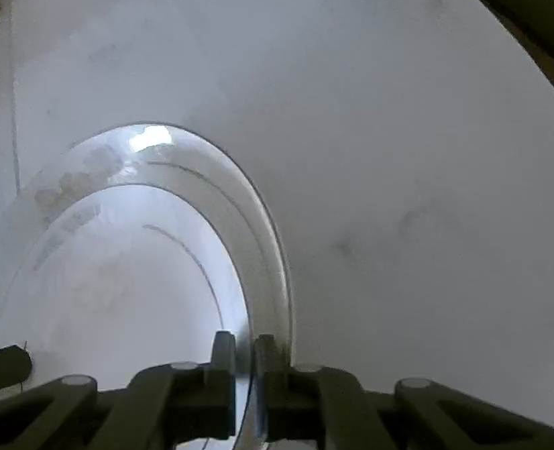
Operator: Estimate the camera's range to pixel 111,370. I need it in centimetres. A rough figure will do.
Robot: ~18 centimetres
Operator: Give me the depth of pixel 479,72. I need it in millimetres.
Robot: ~197 millimetres
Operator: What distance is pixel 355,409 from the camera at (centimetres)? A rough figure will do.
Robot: ~8 centimetres
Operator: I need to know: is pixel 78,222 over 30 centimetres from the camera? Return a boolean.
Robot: false
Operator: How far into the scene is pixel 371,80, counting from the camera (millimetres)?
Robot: ~219 millimetres
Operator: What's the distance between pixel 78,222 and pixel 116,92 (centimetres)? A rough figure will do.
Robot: ~13 centimetres
